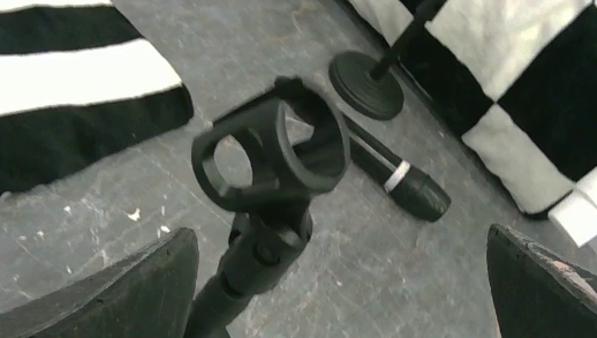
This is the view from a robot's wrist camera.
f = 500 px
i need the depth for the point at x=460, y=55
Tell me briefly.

That's 63.0 centimeters.

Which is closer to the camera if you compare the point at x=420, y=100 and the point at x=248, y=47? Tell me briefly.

It's the point at x=248, y=47.

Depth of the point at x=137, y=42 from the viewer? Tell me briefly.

Roughly 46.2 centimeters.

